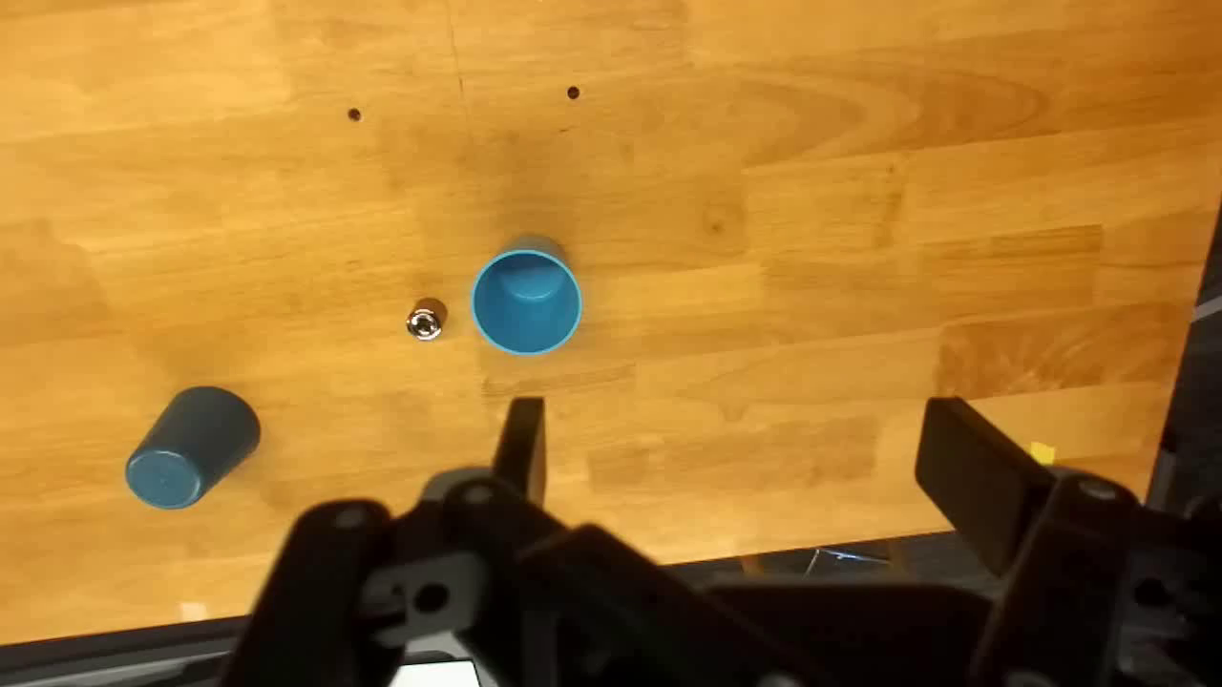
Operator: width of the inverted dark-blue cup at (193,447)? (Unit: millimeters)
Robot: 69 millimeters
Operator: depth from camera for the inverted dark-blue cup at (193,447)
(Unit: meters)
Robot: 0.531 meters
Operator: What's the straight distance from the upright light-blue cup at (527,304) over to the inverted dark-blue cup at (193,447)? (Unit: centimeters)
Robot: 27.4 centimeters
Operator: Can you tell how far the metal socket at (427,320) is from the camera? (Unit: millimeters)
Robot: 550 millimeters
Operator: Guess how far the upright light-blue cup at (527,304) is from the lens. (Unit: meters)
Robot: 0.554 meters
